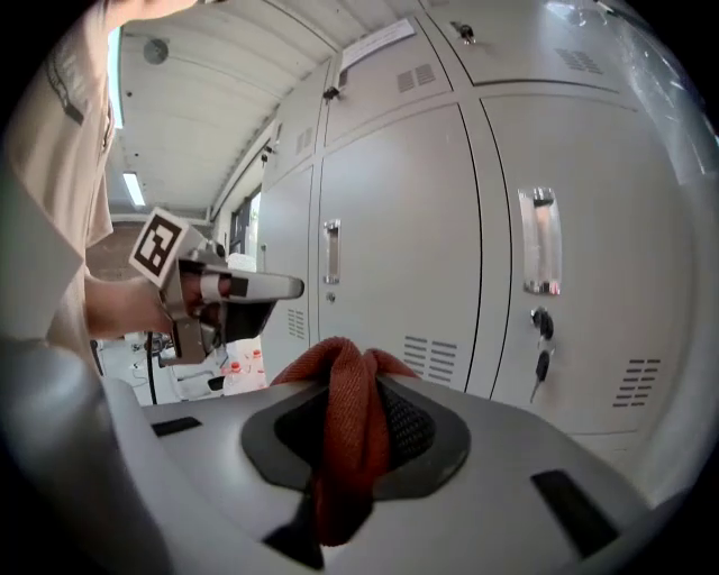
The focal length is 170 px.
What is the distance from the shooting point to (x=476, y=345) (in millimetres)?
167

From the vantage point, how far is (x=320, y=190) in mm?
303

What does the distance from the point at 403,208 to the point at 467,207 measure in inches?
3.17

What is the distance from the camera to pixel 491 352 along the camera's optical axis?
0.514ft

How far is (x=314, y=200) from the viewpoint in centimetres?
31.6

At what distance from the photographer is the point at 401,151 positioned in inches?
7.96

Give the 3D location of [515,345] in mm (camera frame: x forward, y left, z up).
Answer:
(141, -167, -62)

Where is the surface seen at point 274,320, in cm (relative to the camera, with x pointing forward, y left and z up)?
(43.7, 24.0, -9.0)

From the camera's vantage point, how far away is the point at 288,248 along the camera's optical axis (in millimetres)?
377

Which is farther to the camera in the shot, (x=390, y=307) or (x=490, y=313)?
(x=390, y=307)

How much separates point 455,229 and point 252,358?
161.1 cm

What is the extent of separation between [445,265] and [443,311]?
0.179 feet

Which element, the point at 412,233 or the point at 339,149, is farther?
the point at 339,149

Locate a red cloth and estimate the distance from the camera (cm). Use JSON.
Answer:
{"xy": [349, 416], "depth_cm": 7.2}

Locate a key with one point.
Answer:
(540, 365)

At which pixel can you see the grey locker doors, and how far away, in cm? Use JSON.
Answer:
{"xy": [398, 271], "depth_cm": 22.1}

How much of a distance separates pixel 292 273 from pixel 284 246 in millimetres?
76

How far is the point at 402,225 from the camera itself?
21.3 cm

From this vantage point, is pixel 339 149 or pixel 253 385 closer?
pixel 339 149

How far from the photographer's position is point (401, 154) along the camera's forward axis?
20.3cm
